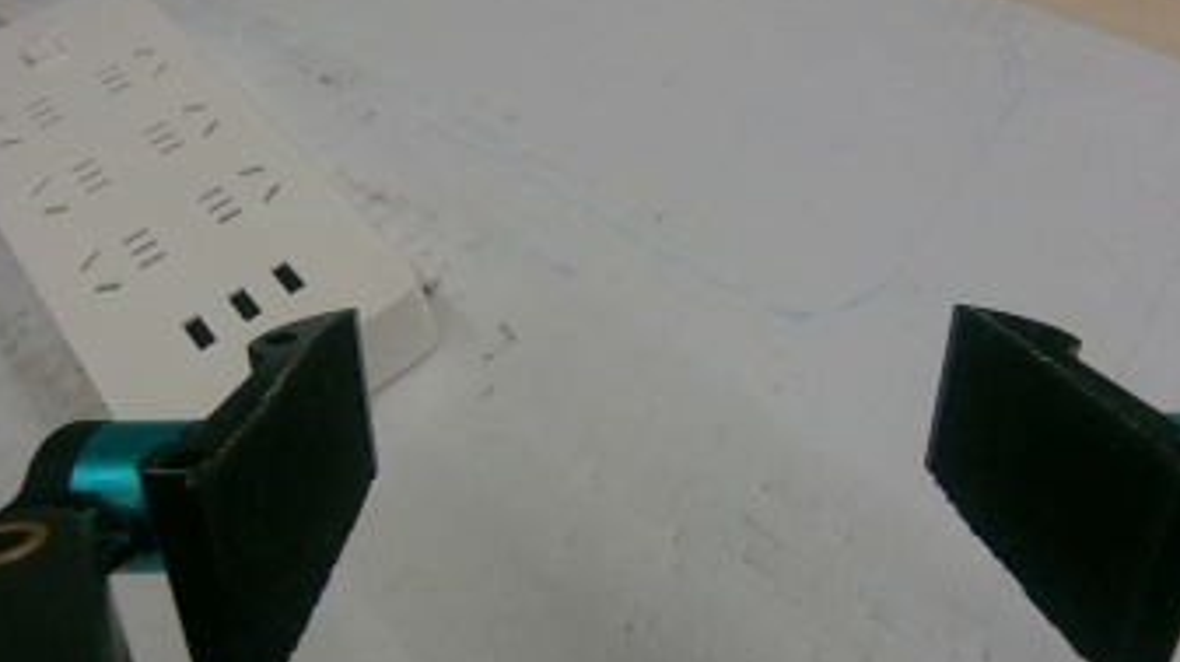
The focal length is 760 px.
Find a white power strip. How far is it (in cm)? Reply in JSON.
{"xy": [187, 239], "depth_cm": 22.6}
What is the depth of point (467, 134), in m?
0.288
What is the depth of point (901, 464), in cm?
21.0
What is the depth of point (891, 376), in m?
0.225
